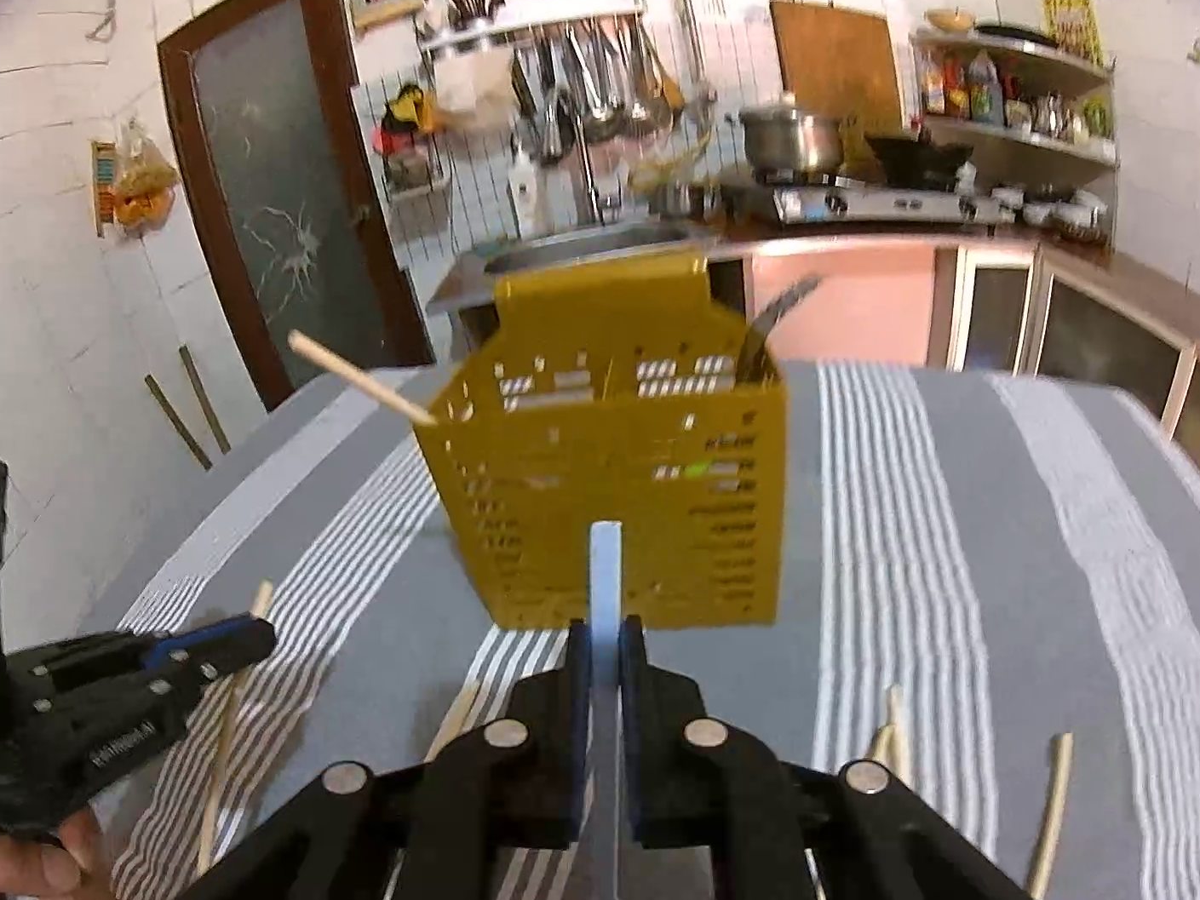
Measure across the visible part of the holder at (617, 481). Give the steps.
Actual size ≈ 15.4 cm
Edges: (416, 437), (786, 437)
Size in pixels = 786 - 416 = 370 px
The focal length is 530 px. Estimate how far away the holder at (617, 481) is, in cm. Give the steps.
Distance = focal length · actual size / size in pixels = 530 · 15.4 / 370 = 22.1 cm
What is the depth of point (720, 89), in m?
1.127
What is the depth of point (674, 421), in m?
0.200
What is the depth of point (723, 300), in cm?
104.5
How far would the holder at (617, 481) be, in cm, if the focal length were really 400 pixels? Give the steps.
Distance = focal length · actual size / size in pixels = 400 · 15.4 / 370 = 16.6 cm
